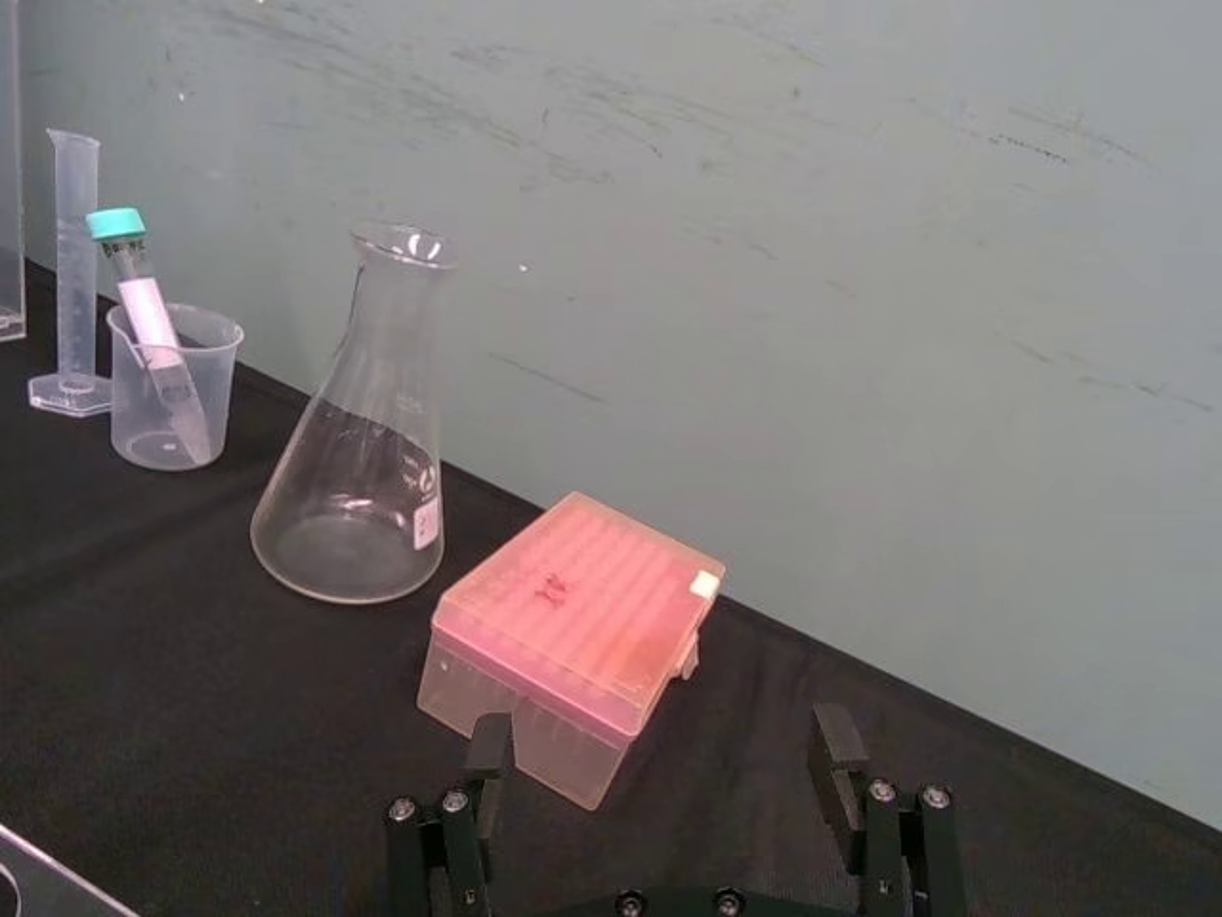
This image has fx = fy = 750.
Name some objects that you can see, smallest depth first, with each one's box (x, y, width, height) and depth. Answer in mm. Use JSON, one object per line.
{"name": "clear plastic container", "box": [418, 493, 308, 317], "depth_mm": 279}
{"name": "glass Erlenmeyer flask", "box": [250, 224, 203, 380], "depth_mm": 314}
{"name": "clear plastic container", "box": [86, 206, 128, 260], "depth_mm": 336}
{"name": "clear plastic beaker", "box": [107, 304, 137, 166], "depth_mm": 357}
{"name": "clear plastic container", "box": [27, 130, 84, 288], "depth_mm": 390}
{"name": "clear plastic container", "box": [0, 0, 25, 342], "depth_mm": 411}

